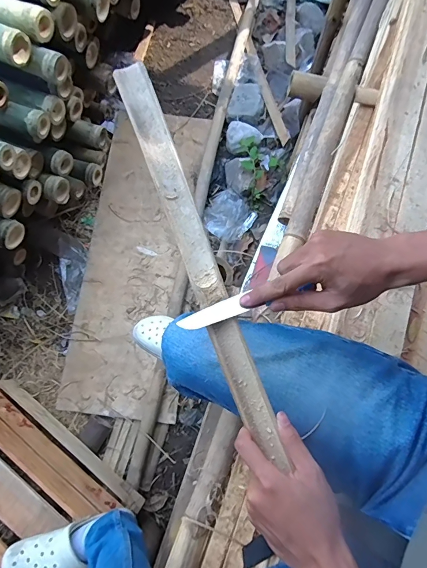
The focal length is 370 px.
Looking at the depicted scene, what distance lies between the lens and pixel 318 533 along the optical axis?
0.32 metres

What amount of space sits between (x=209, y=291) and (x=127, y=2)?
1.35 m

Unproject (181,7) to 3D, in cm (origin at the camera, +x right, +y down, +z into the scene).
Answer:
(-14.3, -123.5, 163.4)

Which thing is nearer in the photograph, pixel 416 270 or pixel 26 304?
pixel 416 270

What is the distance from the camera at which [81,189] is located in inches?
49.30

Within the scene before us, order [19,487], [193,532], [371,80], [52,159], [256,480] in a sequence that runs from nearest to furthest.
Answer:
[256,480]
[193,532]
[371,80]
[19,487]
[52,159]

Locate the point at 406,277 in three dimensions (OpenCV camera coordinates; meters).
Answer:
(0.179, -0.006, 0.340)

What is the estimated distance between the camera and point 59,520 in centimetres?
80.2

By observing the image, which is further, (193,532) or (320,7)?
(320,7)

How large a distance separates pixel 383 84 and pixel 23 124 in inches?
33.93

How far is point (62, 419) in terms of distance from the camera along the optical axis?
1.18 meters

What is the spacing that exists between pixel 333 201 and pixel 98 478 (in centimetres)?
96.0

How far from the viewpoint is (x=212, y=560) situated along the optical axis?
534 mm

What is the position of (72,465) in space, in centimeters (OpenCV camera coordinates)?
(-38.7, 50.0, 101.1)

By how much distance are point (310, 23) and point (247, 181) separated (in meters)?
0.75

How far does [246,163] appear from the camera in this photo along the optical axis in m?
1.34

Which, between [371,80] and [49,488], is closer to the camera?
[371,80]

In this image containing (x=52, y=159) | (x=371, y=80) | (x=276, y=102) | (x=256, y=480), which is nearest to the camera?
(x=256, y=480)

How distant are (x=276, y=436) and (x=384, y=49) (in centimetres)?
73.5

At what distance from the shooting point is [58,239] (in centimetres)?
135.3

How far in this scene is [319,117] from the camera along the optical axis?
0.84 metres

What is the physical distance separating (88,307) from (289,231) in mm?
868

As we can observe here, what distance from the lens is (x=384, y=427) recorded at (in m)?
0.39
